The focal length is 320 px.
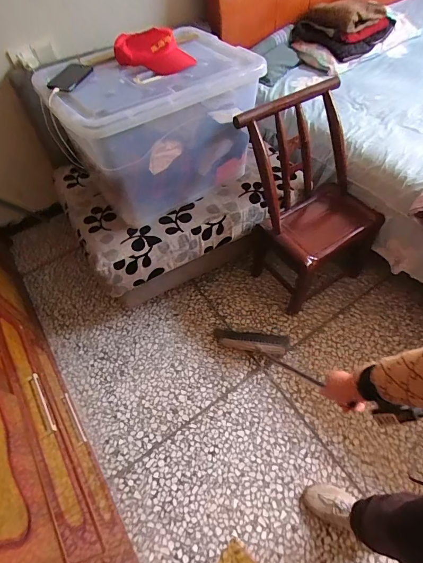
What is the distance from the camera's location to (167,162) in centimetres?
104.0

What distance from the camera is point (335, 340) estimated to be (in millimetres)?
1278

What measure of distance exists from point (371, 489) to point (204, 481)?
528mm

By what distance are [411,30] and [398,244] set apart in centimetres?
100.6

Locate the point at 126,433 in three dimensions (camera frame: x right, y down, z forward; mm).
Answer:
(-297, 536, 1126)

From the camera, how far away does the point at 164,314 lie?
139.3 centimetres

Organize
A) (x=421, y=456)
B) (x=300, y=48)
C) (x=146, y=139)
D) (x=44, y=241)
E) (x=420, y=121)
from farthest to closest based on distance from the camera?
(x=44, y=241)
(x=300, y=48)
(x=420, y=121)
(x=421, y=456)
(x=146, y=139)

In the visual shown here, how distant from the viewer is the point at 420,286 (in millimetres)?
1297

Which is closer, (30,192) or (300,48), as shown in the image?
(300,48)

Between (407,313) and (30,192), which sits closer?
(407,313)

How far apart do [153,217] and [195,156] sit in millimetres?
261

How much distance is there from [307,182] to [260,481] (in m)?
1.125

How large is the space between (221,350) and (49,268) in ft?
3.069

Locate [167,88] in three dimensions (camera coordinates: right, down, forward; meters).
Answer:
(-0.131, -0.573, 0.950)

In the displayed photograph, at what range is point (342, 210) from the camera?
125.6 centimetres

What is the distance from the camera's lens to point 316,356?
1247mm

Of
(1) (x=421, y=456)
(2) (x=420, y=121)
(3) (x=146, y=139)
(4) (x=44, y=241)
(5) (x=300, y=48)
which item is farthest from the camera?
(4) (x=44, y=241)

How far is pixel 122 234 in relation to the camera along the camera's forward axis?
3.723ft

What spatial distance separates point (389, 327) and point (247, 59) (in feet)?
3.609

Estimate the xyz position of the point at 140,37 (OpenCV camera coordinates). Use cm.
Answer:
(-22.3, -77.0, 100.9)

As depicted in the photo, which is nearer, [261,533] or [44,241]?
[261,533]

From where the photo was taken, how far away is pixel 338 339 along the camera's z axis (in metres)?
1.277

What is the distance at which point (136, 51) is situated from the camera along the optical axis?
3.394 feet
